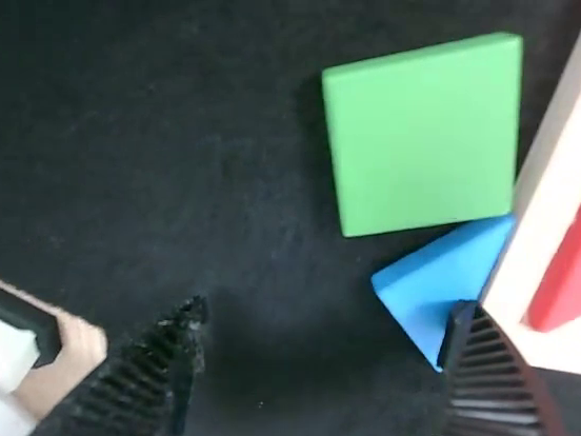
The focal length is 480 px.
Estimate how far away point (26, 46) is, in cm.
10.4
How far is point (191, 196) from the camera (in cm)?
11.7
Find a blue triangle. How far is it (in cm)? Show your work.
Pixel: (439, 291)
Edge pixels: (405, 256), (480, 295)
Size in the image = √((480 - 405)² + (295 - 256)²) = 85 px
Physical size ≈ 2.0 cm
Depth = focal length × physical size / size in the image = 480 × 2.0 / 85 = 11.3 cm
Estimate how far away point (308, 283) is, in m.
0.127
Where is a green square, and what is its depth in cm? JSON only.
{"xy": [424, 131], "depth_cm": 9.5}
